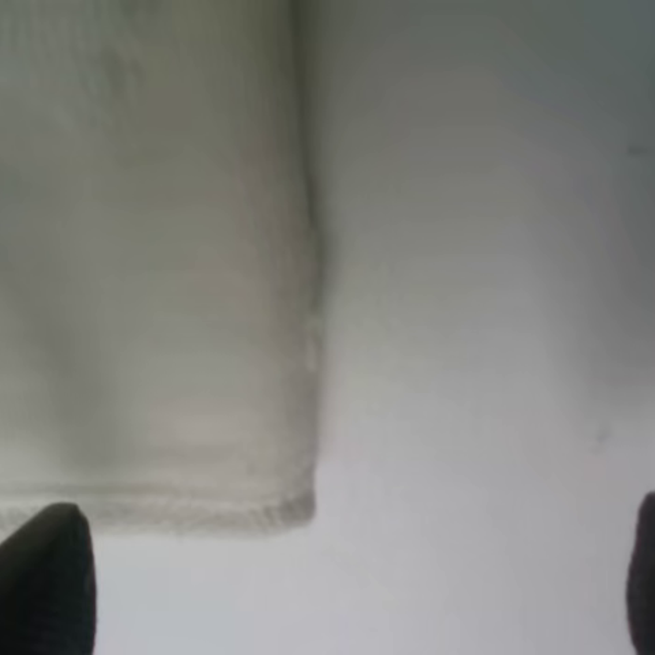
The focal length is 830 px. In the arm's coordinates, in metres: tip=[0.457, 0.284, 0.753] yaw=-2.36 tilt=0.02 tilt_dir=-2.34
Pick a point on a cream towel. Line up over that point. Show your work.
Cream towel: pixel (101, 262)
Spot straight below the gripper: (344, 437)
Offset right in the image: about -0.040 m
Offset up in the image: about 0.034 m
Image right, in the arm's axes = (cos(yaw), sin(yaw)) = (cos(-2.36), sin(-2.36)) = (-0.710, -0.704)
Image up, in the arm's axes = (-sin(yaw), cos(yaw)) = (0.704, -0.710)
Move = offset right * image right + offset up * image up = -0.040 * (-0.710, -0.704) + 0.034 * (0.704, -0.710) = (0.052, 0.004) m
Goal = tip + move = (0.457, 0.284) + (0.052, 0.004) = (0.509, 0.288) m
Distance to move = sqrt(0.052^2 + 0.004^2) = 0.052 m
Already lined up (within 0.02 m)? 0.052 >= 0.02, so no
